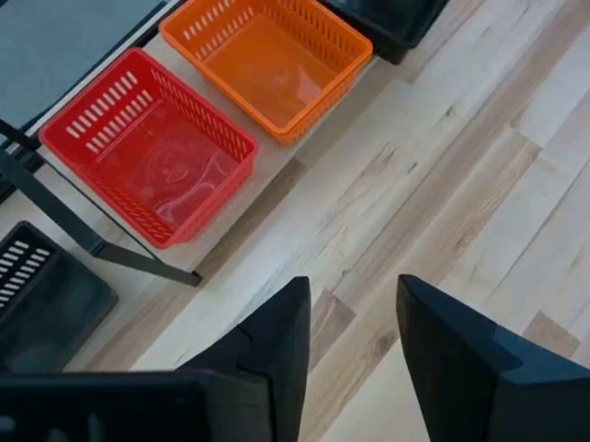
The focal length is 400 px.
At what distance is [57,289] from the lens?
15.98 inches

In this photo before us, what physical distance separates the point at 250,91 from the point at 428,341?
355 millimetres

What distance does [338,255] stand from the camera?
398 millimetres

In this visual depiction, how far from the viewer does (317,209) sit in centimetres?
41.2

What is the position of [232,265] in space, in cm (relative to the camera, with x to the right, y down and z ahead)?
(-6.2, 4.5, 40.2)

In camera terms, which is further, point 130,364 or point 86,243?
point 130,364

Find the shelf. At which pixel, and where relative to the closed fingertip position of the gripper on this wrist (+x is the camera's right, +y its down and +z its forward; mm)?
(269, 172), offset (-40, -66, 274)

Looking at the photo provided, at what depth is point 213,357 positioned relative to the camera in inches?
2.50

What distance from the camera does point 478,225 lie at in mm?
395

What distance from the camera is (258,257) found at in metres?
0.403

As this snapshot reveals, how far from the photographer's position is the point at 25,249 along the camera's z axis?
15.16 inches

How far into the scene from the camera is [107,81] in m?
0.351

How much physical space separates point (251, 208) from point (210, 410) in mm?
383

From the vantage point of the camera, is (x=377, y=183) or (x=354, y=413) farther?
(x=377, y=183)

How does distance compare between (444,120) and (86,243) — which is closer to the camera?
(86,243)

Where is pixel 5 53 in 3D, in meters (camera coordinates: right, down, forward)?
(-1.071, -0.621, 1.524)

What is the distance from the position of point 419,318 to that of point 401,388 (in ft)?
1.030

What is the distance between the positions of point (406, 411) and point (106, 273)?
0.321 metres
